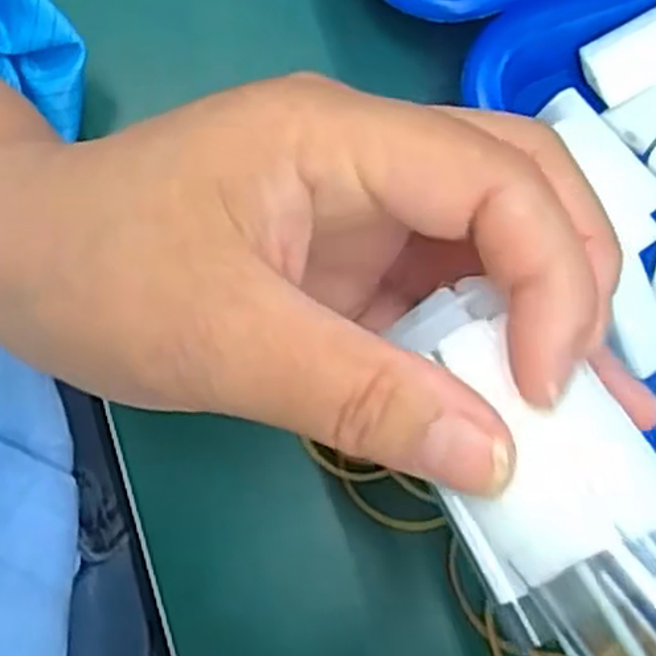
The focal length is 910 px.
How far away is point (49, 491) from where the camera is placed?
0.28 meters

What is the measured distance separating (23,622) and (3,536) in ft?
0.09

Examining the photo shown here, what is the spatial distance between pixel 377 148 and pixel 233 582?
166 mm

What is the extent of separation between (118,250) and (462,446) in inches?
2.80

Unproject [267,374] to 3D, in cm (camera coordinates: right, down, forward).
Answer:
(-1.1, 0.8, 16.5)

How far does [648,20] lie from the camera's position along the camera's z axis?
0.929 feet

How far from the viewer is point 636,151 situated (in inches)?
11.42

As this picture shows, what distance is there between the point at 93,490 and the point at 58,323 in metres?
0.18

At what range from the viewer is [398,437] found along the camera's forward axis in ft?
0.55

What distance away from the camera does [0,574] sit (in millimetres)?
268

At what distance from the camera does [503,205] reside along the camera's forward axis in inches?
6.41

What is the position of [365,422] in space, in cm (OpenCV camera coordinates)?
(0.6, 1.6, 16.6)

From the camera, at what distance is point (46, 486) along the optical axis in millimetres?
278

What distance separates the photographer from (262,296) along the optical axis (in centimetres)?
16.5

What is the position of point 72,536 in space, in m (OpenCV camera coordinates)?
(-0.078, 0.062, 0.278)

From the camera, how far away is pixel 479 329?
178 mm

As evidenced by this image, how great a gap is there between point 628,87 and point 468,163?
0.15 metres
